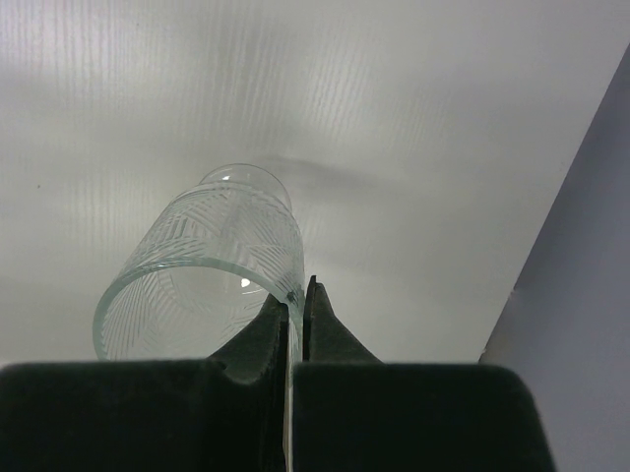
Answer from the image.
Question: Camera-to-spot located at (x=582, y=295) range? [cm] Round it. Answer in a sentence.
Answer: Relative to the camera, the spot located at (x=582, y=295) sits at a depth of 28 cm.

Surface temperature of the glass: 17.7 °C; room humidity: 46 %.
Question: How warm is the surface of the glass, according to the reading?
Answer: 17.7 °C

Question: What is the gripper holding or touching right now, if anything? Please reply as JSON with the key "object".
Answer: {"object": "drinking glass"}

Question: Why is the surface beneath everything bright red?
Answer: The surface isn't bright red; it's a pale whitish grey.

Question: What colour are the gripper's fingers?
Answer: Black

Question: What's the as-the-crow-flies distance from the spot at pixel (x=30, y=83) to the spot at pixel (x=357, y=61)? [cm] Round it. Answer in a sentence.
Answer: The vector from the spot at pixel (x=30, y=83) to the spot at pixel (x=357, y=61) has a length of 20 cm.

